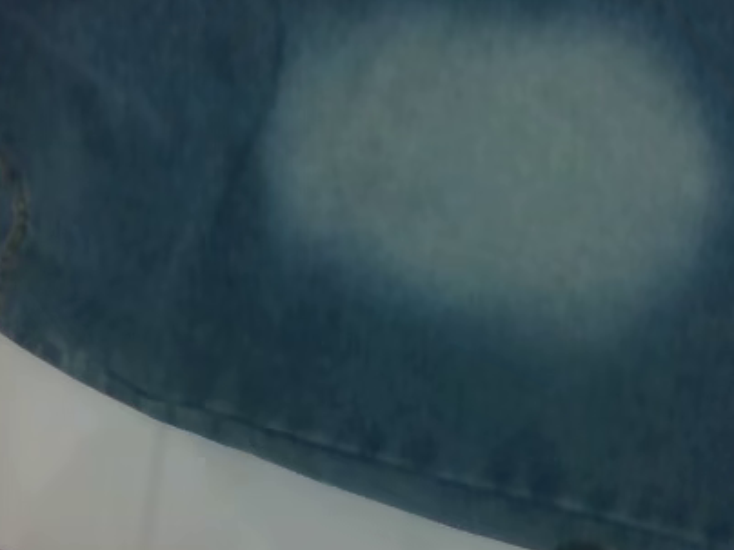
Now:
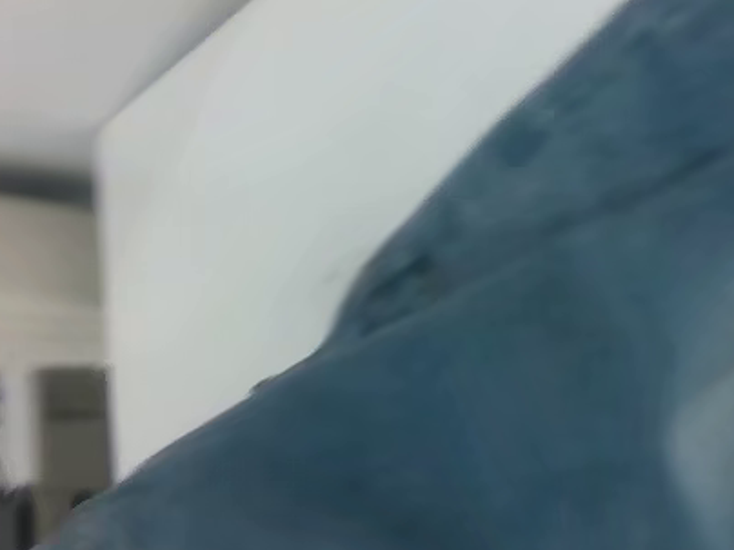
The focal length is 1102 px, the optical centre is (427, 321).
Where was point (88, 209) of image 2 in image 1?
out of view
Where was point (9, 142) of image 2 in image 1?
out of view
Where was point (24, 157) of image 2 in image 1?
out of view
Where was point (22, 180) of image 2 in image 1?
out of view
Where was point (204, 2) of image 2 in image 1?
out of view
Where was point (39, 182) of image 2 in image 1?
out of view
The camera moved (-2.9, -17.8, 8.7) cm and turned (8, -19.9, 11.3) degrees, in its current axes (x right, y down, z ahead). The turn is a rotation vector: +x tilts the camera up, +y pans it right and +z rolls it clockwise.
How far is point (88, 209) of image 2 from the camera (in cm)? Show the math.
Same point in image 1: out of view, so can't triangulate
Depth by eye: about 95.0 cm
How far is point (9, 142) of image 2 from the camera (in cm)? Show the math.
Same point in image 1: out of view, so can't triangulate
Depth by eye: about 83.6 cm
